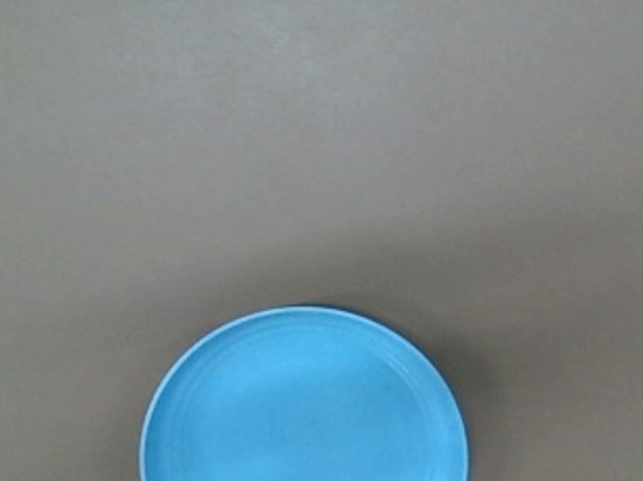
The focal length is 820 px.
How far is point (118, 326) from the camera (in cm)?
49.6
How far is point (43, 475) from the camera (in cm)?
51.4
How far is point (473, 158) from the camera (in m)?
0.482
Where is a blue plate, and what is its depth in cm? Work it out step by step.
Location: (307, 448)
Opposite edges: (141, 459), (467, 459)
Size in pixels = 467 − 141 = 326 px
Real size ≈ 19.7 cm
Depth = focal length × real size ÷ size in pixels = 820 × 19.7 ÷ 326 = 49.6 cm
